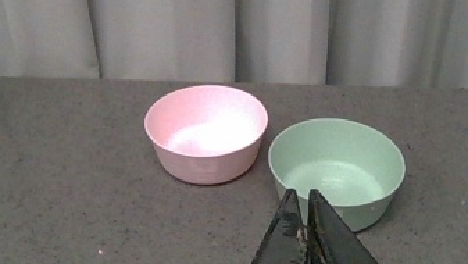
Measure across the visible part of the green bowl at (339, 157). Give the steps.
True size ≈ 11.6 cm
Opposite edges: (269, 157), (398, 186)
Apparent size = √((398 − 269)² + (186 − 157)²) = 132 px
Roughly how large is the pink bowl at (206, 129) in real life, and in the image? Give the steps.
True size ≈ 11.2 cm
Opposite edges: (147, 134), (261, 134)
Apparent size = 261 − 147 = 114 px
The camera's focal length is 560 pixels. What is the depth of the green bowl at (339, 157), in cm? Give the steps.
Depth = focal length × true size / apparent size = 560 × 11.6 / 132 = 49.2 cm
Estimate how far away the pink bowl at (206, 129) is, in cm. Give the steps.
Depth = focal length × true size / apparent size = 560 × 11.2 / 114 = 55.0 cm
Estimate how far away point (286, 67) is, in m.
0.694
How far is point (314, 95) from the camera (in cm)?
67.6
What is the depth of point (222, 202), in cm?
50.6
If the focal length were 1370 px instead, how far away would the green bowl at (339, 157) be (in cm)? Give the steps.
Depth = focal length × true size / apparent size = 1370 × 11.6 / 132 = 120.4 cm
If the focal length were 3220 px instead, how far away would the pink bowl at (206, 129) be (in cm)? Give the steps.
Depth = focal length × true size / apparent size = 3220 × 11.2 / 114 = 316.4 cm
